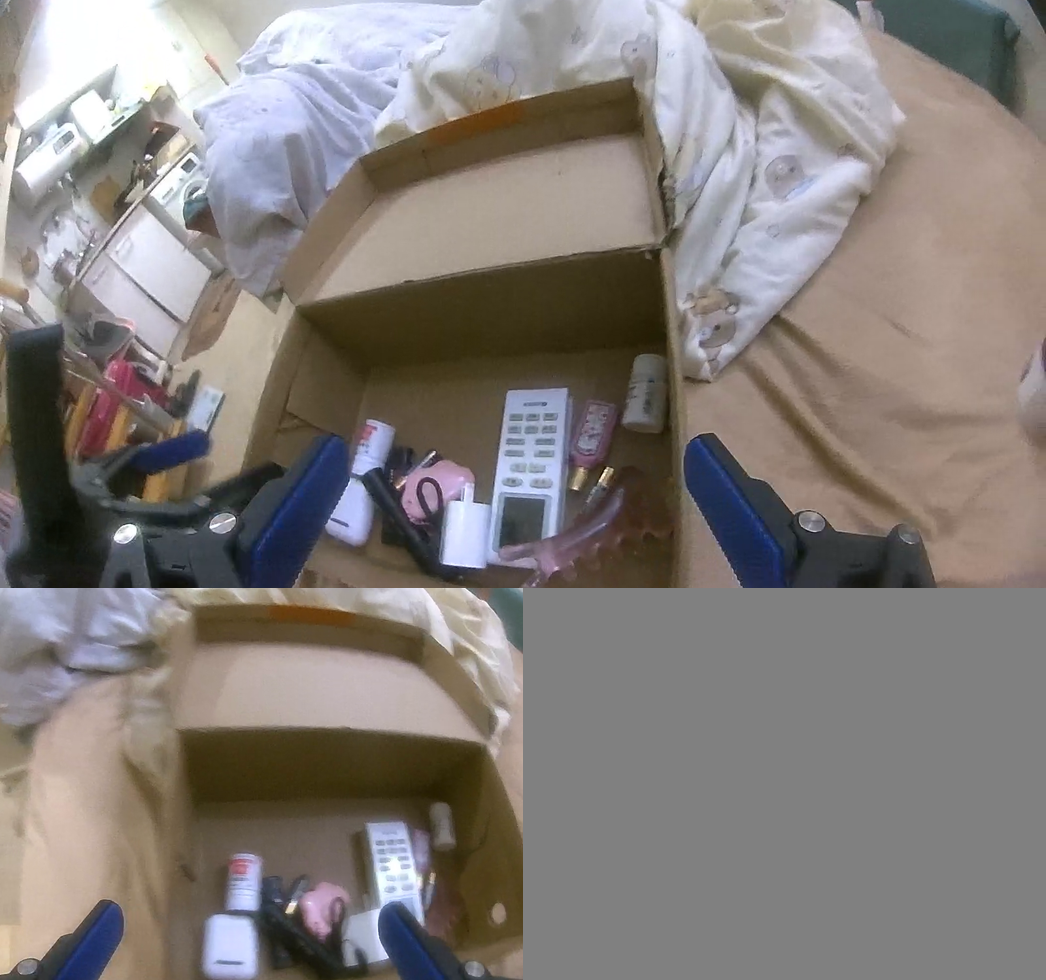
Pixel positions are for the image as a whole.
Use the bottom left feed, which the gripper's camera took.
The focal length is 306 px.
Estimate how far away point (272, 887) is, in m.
0.26
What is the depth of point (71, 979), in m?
0.07
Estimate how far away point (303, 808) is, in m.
0.31
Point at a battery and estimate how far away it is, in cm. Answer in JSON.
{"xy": [296, 895], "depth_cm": 25.5}
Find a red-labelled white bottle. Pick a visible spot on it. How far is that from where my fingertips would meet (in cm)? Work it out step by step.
Where the fingertips would meet: at (251, 891), depth ≈ 13.1 cm
Red-labelled white bottle: at (243, 880), depth ≈ 24.7 cm
Ahead = object depth - fingertip depth = 24.7 - 13.1 = 11.6 cm
Right of the fingertips ≈ -0.6 cm
Down from the fingertips ≈ 2.1 cm
Total distance = √(ahead² + right² + down²) = √(11.6² + (-0.6)² + 2.1²) = 11.8 cm
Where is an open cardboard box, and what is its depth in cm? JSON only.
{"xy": [501, 872], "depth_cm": 20.7}
